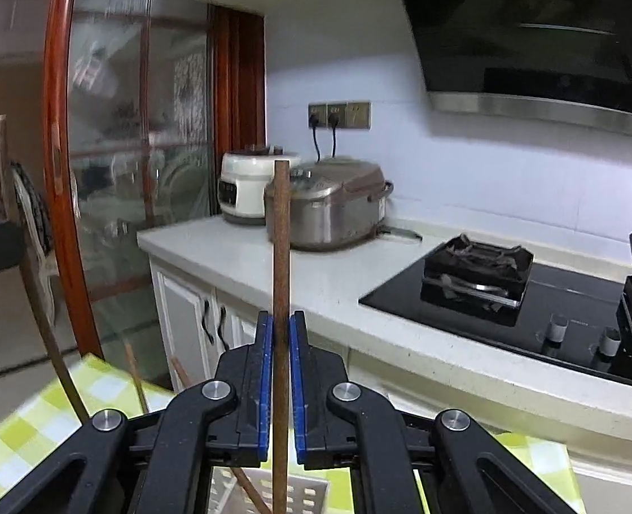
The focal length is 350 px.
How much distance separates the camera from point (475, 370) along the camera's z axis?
1.372 feet

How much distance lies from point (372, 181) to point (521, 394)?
660mm

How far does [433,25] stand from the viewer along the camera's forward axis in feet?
2.17

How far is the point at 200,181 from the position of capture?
1.37m

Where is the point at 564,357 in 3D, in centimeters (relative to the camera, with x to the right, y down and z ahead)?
(37.3, 15.3, 40.7)

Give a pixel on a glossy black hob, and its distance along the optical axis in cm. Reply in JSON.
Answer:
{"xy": [532, 316], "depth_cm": 53.5}

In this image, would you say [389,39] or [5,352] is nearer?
[389,39]

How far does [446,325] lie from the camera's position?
0.53m

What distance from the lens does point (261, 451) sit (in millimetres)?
68

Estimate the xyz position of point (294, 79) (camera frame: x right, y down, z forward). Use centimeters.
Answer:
(-7.1, -67.2, 120.7)

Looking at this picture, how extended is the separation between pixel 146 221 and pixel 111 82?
540mm

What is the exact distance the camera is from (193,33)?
1127 millimetres

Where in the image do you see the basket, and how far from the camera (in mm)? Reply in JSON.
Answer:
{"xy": [312, 497], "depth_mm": 223}

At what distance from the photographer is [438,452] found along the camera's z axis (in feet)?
0.22

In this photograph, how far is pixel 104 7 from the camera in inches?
31.54

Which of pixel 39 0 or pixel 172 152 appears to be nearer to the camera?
pixel 172 152

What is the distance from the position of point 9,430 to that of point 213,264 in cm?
57.2

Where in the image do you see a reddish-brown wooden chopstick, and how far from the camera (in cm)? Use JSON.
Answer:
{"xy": [281, 260], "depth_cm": 12.1}

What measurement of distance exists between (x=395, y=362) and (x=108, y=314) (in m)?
1.09
